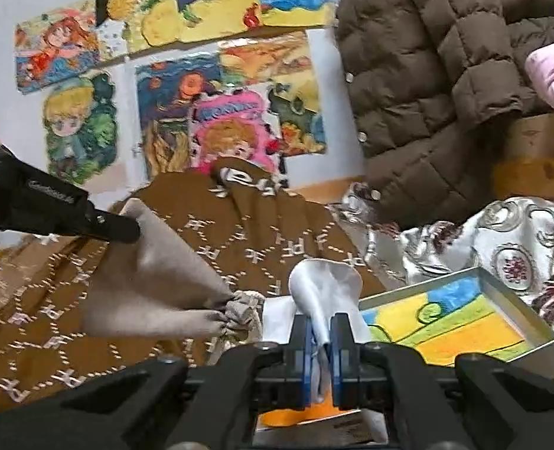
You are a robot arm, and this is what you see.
| depth reading for pixel column 150, row 417 | 69 millimeters |
| camera range to pixel column 374, row 127 | 806 millimeters |
| depth at pixel column 545, row 424 | 57 millimeters |
| point-to-point distance pixel column 136, row 6–pixel column 545, row 424 | 1358 millimeters |
| real distance pixel column 72, row 75 to pixel column 150, row 417 | 1290 millimeters |
